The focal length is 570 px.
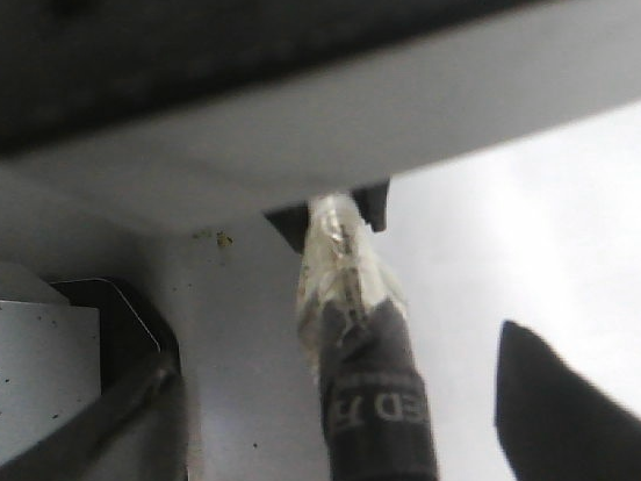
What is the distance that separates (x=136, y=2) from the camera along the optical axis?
0.072m

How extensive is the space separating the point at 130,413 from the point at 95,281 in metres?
0.960

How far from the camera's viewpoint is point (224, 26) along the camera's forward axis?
0.232 feet

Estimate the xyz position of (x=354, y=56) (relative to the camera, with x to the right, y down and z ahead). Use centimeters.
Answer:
(0.4, -2.3, 7.1)

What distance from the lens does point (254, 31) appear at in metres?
0.070

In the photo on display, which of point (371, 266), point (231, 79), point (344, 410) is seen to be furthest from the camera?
point (371, 266)

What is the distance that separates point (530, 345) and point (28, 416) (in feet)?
2.335

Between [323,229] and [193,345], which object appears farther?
[193,345]

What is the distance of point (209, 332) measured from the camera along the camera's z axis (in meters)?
1.095

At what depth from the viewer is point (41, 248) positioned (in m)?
1.110

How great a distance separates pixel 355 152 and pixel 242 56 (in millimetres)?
25

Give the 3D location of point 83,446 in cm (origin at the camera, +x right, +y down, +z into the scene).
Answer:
(-3.3, 2.8, 8.0)

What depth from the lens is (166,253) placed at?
1.141 m

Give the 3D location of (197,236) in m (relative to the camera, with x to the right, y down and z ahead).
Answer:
(-0.246, -0.008, 1.157)

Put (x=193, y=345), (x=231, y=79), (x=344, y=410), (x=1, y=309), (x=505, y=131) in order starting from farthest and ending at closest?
1. (x=193, y=345)
2. (x=1, y=309)
3. (x=344, y=410)
4. (x=505, y=131)
5. (x=231, y=79)

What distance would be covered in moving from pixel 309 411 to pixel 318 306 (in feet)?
3.140

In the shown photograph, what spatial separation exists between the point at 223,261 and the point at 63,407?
17.55 inches

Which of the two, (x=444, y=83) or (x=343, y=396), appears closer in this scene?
(x=444, y=83)

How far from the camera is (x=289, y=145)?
0.083 metres

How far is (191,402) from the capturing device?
105.2cm

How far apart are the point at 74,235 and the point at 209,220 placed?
44.58 inches

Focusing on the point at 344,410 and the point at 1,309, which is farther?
the point at 1,309

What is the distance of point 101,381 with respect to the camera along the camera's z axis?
86.9 centimetres
